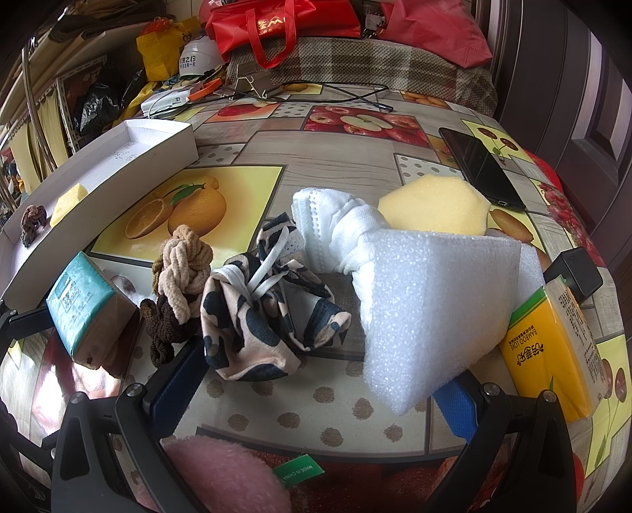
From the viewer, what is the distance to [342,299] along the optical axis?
0.415 feet

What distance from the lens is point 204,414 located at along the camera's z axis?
0.09 m

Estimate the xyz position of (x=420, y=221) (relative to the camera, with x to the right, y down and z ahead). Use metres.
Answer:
(0.055, -0.024, 0.116)

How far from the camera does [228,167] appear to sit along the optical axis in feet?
0.67

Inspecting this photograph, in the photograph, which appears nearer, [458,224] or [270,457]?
[270,457]

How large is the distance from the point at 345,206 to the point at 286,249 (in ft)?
0.10

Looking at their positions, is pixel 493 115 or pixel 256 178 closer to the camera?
pixel 256 178

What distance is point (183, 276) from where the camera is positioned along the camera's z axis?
8.6cm

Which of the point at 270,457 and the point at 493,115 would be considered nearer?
the point at 270,457

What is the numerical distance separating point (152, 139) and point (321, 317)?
0.34 meters

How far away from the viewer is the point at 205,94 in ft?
1.21

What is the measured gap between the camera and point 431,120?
0.993ft

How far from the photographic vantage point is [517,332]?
0.288 feet

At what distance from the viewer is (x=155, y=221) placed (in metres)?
0.16

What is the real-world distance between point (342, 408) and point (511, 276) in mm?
96

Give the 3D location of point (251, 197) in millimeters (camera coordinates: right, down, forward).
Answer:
(-47, -53, 176)

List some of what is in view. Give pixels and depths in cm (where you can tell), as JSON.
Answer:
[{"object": "black phone", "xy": [478, 166], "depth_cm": 21.5}, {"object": "spotted cloth pouch", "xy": [268, 308], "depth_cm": 9.3}, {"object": "yellow tissue pack", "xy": [553, 347]}, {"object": "white foam block", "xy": [434, 308]}, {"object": "pink plush", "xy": [221, 474]}, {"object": "black cable", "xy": [343, 92]}]

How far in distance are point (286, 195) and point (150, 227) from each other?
111mm
